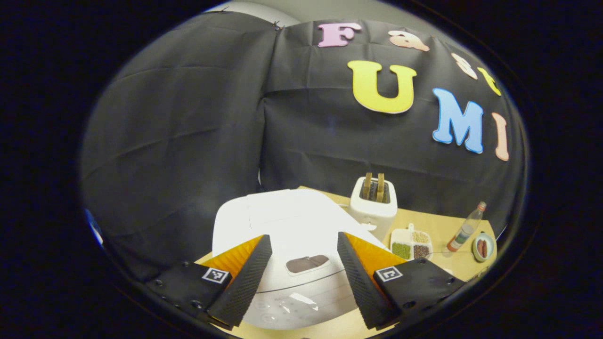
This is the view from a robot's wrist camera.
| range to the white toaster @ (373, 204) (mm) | 365 |
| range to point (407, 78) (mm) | 450 |
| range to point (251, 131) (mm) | 810 |
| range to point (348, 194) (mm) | 790 |
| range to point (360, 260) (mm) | 88 |
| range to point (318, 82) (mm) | 659 |
